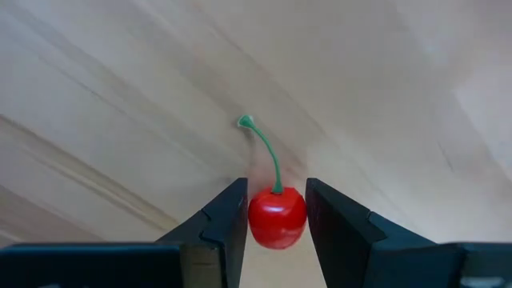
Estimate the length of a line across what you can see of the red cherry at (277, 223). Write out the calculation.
Physical size ~ 2.2 cm
Opposite edges: (277, 194), (277, 249)
Apparent size = 249 - 194 = 55 px
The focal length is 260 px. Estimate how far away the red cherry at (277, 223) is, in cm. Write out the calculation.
Distance = focal length * physical size / apparent size = 260 * 2.2 / 55 = 10.4 cm
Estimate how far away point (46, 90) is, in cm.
9.1
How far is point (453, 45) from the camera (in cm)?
9.3
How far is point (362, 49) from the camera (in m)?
0.092
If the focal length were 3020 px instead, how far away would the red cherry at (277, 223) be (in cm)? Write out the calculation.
Distance = focal length * physical size / apparent size = 3020 * 2.2 / 55 = 120.8 cm
